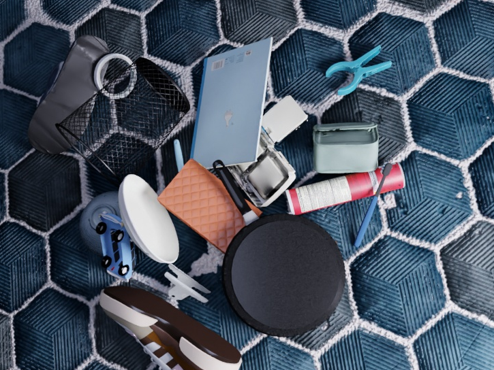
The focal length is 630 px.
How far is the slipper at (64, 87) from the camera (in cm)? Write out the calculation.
Opposite edges: (94, 36), (42, 152)
Actual span across the view ~ 26.9 cm
Apparent span = sqrt((94 - 42)**2 + (152 - 36)**2) = 127 px
Distance from the camera = focal length * actual span / apparent span = 630 * 26.9 / 127 = 133.4 cm
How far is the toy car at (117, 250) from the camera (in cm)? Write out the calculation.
Opposite edges: (108, 212), (122, 279)
Actual span across the view ~ 13.0 cm
Apparent span = sqrt((122 - 108)**2 + (279 - 212)**2) = 68 px
Distance from the camera = focal length * actual span / apparent span = 630 * 13.0 / 68 = 120.4 cm
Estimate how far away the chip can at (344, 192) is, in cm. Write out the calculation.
Opposite edges: (287, 203), (403, 174)
Actual span across the view ~ 22.5 cm
Apparent span = sqrt((403 - 287)**2 + (203 - 174)**2) = 120 px
Distance from the camera = focal length * actual span / apparent span = 630 * 22.5 / 120 = 118.1 cm
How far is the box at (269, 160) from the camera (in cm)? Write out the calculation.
Opposite edges: (303, 110), (247, 195)
Actual span across the view ~ 19.2 cm
Apparent span = sqrt((303 - 247)**2 + (195 - 110)**2) = 102 px
Distance from the camera = focal length * actual span / apparent span = 630 * 19.2 / 102 = 118.6 cm
